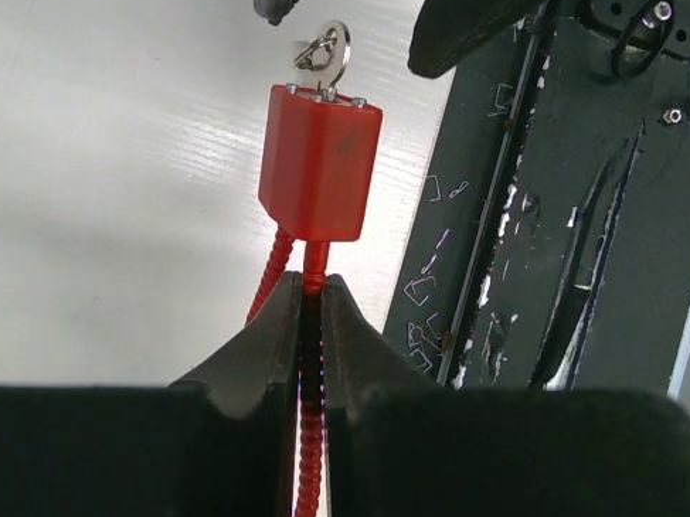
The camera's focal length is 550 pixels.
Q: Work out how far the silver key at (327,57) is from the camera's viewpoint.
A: 125 mm
